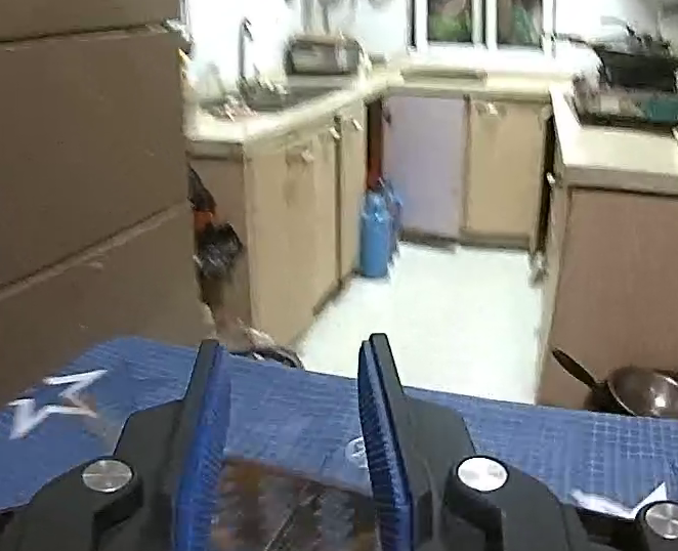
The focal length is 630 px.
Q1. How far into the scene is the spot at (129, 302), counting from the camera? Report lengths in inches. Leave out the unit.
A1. 43.0

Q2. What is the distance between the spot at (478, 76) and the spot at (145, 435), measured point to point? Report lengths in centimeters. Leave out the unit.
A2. 304.0

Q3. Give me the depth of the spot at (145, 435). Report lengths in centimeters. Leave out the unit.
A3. 9.4

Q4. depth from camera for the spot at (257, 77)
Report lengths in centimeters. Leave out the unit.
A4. 257.6

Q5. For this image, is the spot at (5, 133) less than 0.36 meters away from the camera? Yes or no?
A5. No

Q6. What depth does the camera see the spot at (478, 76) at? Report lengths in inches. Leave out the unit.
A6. 113.6

